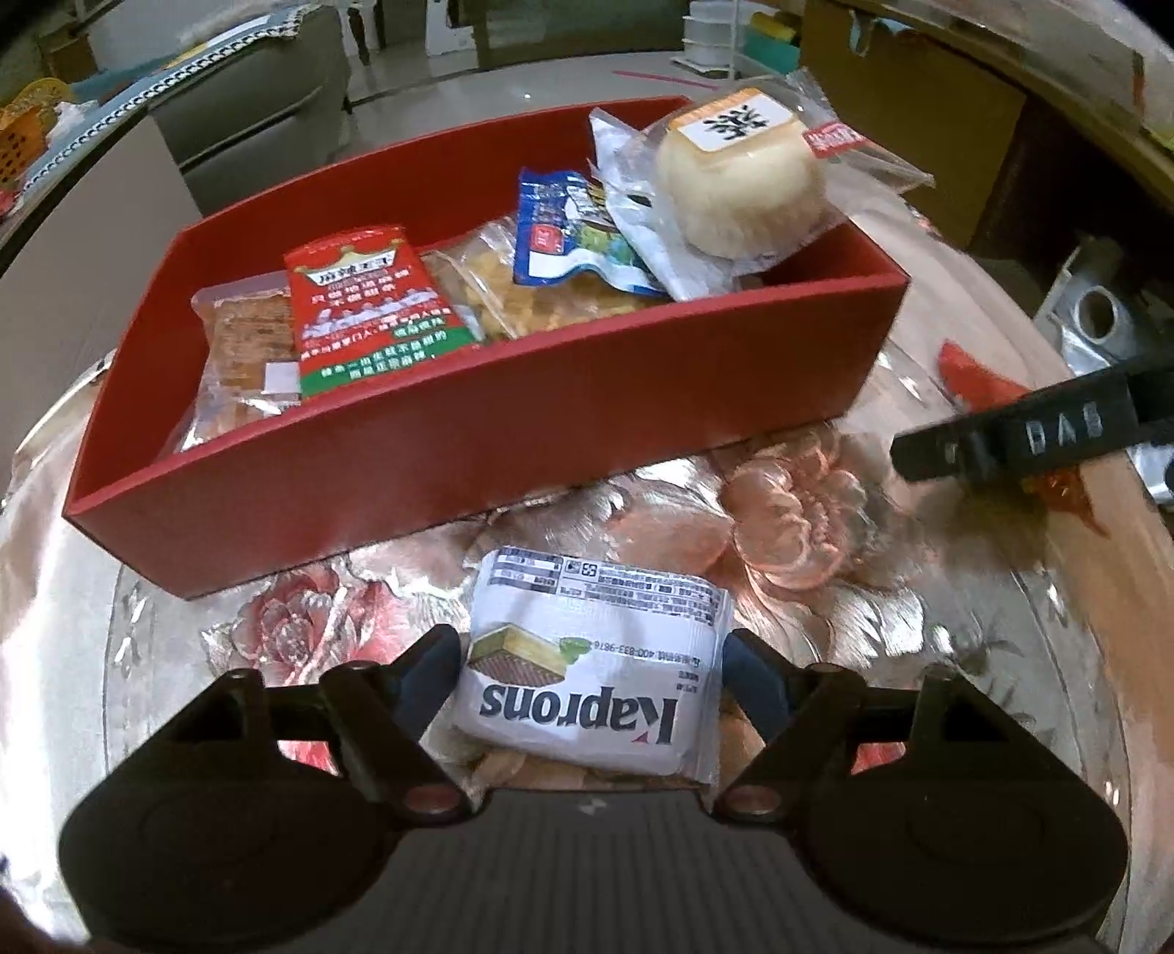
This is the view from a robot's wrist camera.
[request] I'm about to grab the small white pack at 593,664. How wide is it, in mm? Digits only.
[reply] 66
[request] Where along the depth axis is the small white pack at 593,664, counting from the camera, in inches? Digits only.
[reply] 5.3
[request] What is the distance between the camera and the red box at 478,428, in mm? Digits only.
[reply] 145
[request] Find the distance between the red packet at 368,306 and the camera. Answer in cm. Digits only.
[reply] 17.7
